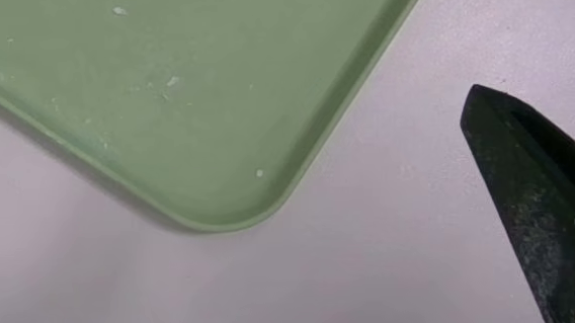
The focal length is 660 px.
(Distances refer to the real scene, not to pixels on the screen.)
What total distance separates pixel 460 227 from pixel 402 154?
0.04 meters

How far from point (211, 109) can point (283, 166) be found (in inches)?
1.48

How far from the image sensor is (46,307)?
0.849 feet

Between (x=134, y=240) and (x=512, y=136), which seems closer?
(x=512, y=136)

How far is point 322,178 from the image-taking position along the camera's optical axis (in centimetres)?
27.7

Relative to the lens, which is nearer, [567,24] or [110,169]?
[110,169]

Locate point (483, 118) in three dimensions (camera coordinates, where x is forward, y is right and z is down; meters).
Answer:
(0.120, 0.033, -0.007)

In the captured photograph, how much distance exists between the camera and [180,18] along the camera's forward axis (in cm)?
26.2

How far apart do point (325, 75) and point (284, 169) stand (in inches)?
1.65

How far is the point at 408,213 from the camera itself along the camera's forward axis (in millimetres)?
283

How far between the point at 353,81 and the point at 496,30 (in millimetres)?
65

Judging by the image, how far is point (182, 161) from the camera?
0.26 metres

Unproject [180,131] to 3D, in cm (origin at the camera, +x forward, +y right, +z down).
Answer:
(26.4, -4.4, -1.2)

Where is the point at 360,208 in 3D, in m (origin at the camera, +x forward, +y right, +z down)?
(0.280, 0.029, 0.019)

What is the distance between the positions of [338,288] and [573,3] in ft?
0.50

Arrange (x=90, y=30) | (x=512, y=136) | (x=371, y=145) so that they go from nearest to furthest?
(x=512, y=136) < (x=90, y=30) < (x=371, y=145)

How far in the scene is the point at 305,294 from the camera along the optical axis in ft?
0.91

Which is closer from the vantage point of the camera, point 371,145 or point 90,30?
point 90,30

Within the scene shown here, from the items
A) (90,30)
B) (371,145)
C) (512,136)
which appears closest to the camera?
(512,136)

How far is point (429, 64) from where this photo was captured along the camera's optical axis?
0.28 m

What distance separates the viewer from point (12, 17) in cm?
25.0

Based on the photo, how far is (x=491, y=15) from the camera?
0.29 m

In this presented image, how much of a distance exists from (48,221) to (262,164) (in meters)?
0.09
